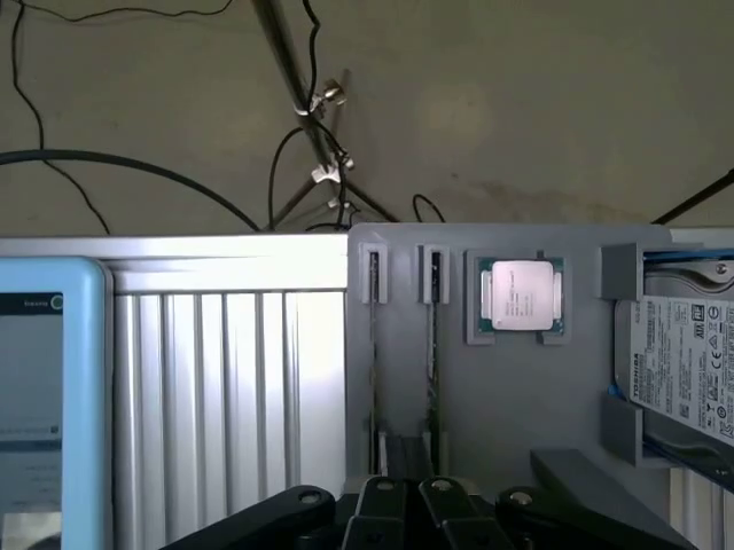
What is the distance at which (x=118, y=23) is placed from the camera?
1.142 metres

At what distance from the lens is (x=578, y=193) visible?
3.750 ft

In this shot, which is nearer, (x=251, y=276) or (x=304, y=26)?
(x=251, y=276)

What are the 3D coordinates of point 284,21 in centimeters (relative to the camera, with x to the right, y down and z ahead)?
(-5.7, -18.3, 31.6)

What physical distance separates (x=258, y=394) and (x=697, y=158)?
131.8 centimetres

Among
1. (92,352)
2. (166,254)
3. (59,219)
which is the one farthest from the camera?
(59,219)

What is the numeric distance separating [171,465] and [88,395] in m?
0.071

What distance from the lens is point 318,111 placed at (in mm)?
482

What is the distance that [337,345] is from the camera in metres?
0.292

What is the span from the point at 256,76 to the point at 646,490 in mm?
1173

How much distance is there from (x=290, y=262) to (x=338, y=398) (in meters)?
0.093

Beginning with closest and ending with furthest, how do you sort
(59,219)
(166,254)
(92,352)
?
(92,352) → (166,254) → (59,219)

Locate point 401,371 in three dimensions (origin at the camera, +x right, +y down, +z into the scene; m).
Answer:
(0.023, 0.058, 0.284)

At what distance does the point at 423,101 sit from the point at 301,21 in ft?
1.219

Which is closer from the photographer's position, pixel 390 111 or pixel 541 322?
pixel 541 322

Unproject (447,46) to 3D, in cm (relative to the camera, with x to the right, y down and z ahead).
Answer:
(20.8, -59.6, 114.1)

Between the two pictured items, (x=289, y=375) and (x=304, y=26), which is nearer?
(x=289, y=375)

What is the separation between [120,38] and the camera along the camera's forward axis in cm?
114.1

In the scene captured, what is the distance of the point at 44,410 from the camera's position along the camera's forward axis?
258mm

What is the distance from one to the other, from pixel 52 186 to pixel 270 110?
583 mm

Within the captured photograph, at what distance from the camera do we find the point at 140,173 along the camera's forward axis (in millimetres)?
1136

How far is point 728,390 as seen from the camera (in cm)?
19.3

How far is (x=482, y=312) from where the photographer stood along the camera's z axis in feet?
0.898
